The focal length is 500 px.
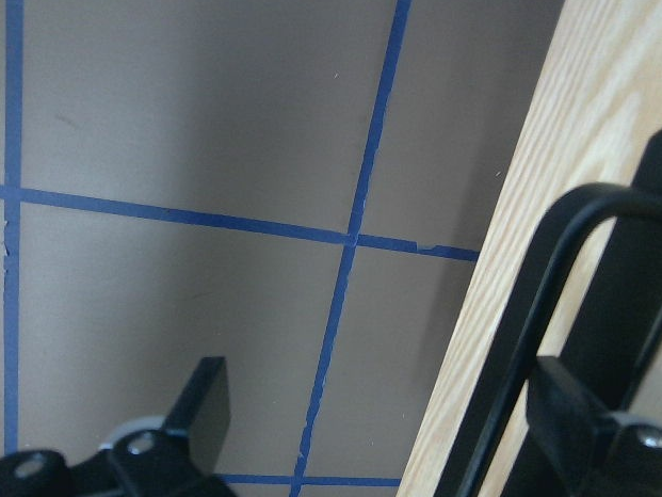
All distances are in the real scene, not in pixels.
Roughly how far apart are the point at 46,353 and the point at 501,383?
0.36m

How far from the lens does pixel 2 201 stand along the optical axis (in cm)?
34.3

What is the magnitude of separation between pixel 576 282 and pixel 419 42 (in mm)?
233

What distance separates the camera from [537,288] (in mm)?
121

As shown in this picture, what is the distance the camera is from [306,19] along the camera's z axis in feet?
1.10

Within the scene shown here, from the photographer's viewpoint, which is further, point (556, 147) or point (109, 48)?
point (109, 48)

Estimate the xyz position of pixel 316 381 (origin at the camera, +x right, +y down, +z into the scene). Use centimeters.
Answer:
(-1.3, 11.4, 42.8)

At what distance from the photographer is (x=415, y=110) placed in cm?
36.6

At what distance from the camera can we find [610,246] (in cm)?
13.6

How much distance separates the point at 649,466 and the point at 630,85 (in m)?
0.14

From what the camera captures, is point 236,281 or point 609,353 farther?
point 236,281

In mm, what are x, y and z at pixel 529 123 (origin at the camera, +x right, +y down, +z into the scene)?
(93, -58, 231)

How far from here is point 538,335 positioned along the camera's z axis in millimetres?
128

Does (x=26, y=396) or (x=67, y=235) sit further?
(x=26, y=396)

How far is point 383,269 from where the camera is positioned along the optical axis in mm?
404

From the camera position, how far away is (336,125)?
36.1 centimetres

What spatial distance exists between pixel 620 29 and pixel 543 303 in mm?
130

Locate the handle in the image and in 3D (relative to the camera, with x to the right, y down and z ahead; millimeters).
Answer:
(523, 314), at (50, 17, 129)
